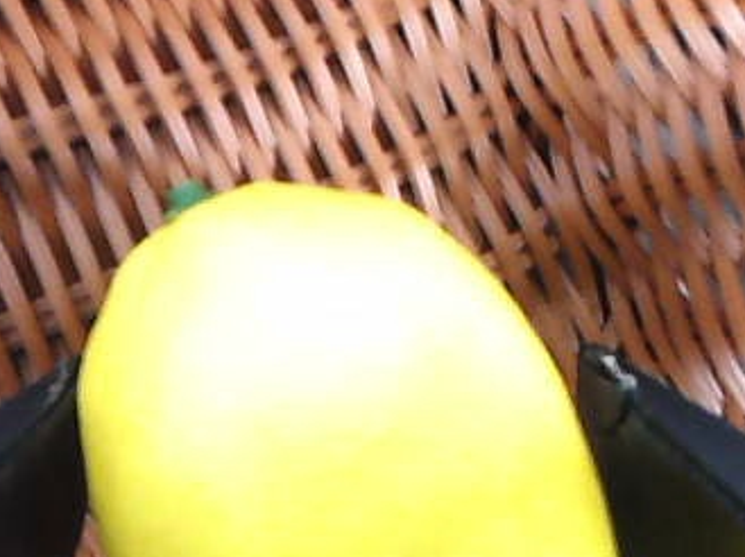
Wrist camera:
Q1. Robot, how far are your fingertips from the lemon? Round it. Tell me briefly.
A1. The distance from the fingertips to the lemon is 4 centimetres.

